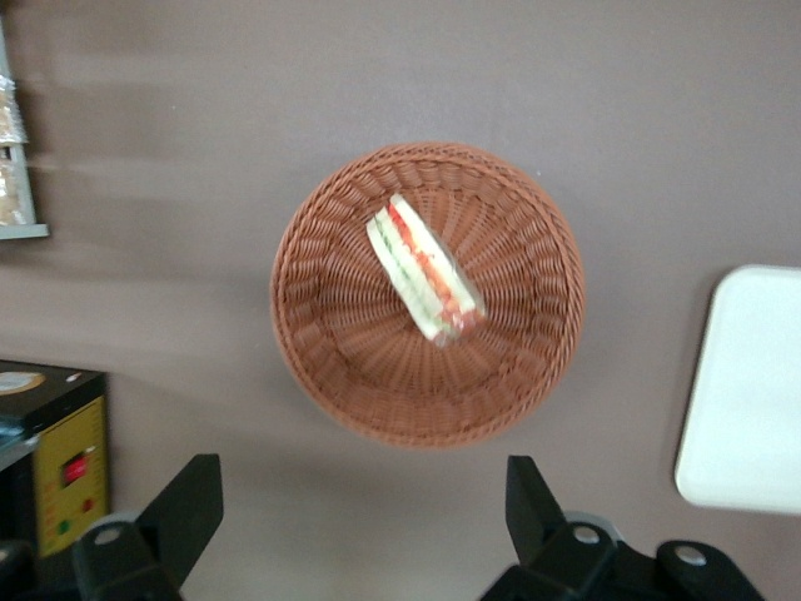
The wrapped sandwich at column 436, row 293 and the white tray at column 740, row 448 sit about 40 cm from each other.
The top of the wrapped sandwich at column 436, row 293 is 13 cm above the work surface.
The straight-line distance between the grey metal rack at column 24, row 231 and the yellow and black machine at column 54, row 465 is 23 cm.
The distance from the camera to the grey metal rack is 48 cm.
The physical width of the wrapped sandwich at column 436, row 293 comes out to 5 cm.
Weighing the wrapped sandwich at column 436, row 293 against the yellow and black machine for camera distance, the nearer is the wrapped sandwich.
